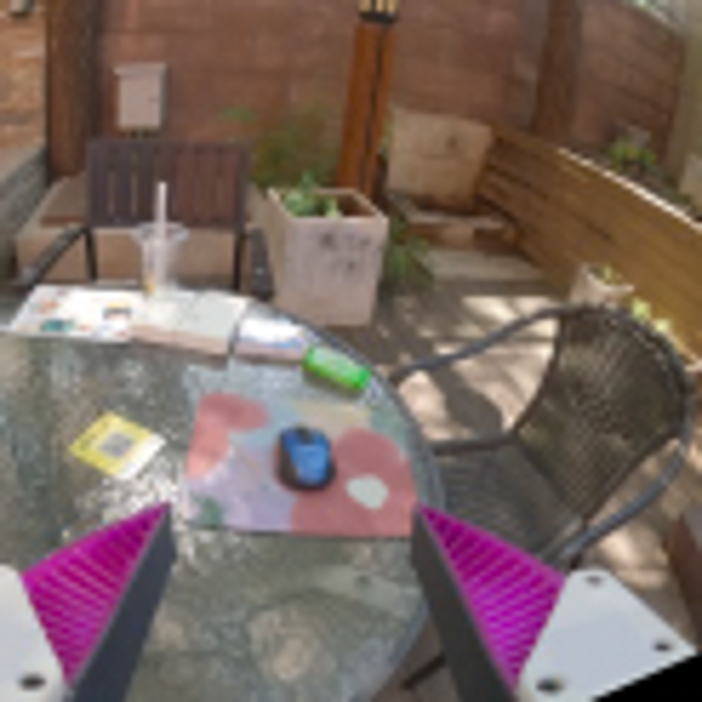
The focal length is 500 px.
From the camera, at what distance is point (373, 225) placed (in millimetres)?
1978

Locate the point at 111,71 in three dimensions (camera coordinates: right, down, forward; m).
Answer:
(-1.578, -1.902, 2.709)

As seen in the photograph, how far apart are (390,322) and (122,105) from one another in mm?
2275

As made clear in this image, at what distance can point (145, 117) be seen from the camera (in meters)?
2.863

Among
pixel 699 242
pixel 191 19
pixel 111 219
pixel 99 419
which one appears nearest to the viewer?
pixel 99 419

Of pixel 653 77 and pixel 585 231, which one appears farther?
pixel 653 77

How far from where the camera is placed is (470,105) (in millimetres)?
3567

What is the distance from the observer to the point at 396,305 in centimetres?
250.4

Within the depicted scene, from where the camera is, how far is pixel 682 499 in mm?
1619

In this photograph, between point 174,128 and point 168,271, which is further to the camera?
point 174,128

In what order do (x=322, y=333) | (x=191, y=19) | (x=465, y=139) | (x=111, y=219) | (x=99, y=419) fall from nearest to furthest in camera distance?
(x=99, y=419)
(x=322, y=333)
(x=111, y=219)
(x=191, y=19)
(x=465, y=139)

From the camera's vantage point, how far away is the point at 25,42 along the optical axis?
220.8 cm

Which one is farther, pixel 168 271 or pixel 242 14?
pixel 242 14

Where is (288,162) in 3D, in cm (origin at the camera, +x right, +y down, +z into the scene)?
(-41.9, -132.0, 331.3)

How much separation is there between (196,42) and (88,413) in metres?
3.198

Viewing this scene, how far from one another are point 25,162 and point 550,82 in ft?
11.487

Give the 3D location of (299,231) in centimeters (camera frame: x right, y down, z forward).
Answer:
(-19.3, -46.4, 189.2)

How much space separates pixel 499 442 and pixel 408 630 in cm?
83.7

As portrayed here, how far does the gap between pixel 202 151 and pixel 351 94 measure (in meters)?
1.242

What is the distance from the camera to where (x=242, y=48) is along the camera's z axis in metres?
2.914

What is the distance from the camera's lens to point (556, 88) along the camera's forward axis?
2932mm

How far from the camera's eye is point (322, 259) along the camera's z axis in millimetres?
2000

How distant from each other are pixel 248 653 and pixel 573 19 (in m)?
3.822
